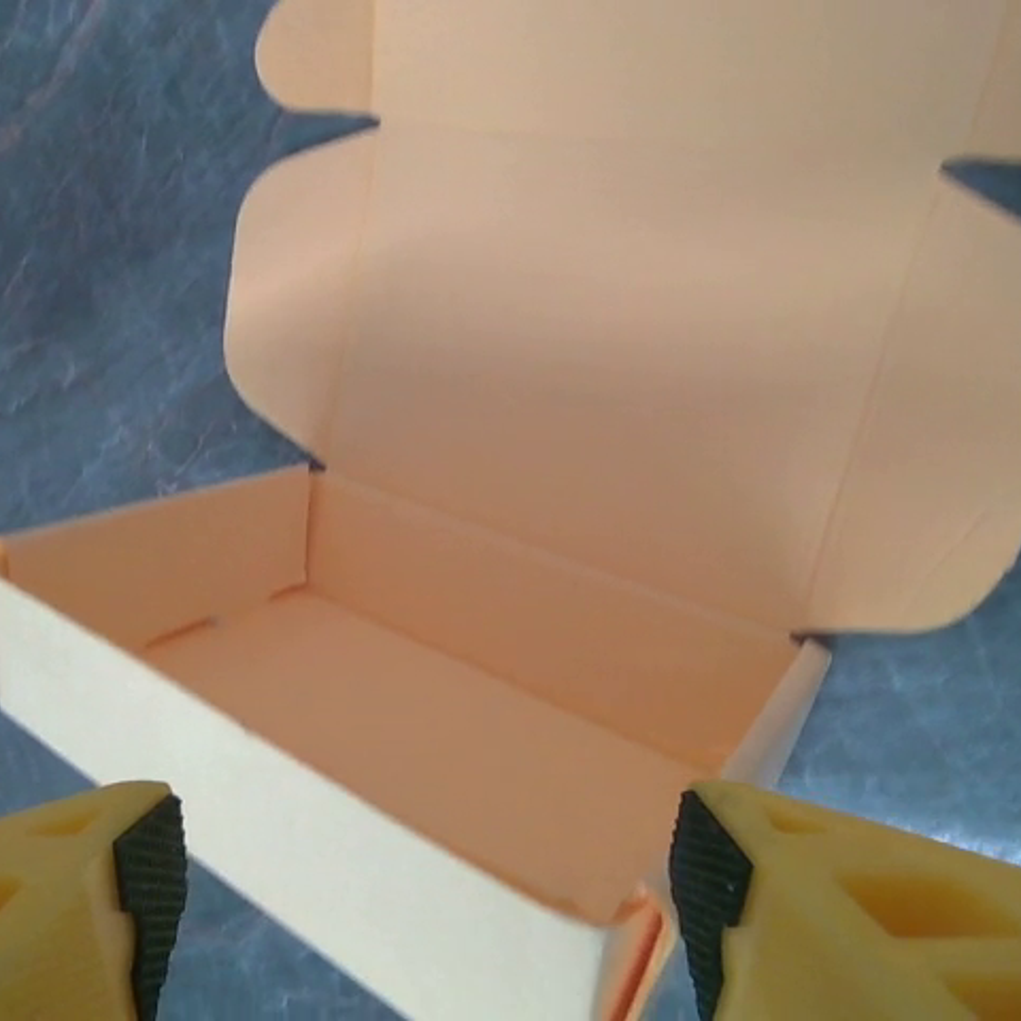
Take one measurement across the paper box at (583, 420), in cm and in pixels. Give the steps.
Real size: about 22.2 cm
Edges: (239, 237), (954, 618)
Apparent size = sqrt((954 - 239)^2 + (618 - 237)^2) = 810 px
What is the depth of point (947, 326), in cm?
16.4
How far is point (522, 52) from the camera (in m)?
0.207
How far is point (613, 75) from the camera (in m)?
0.195
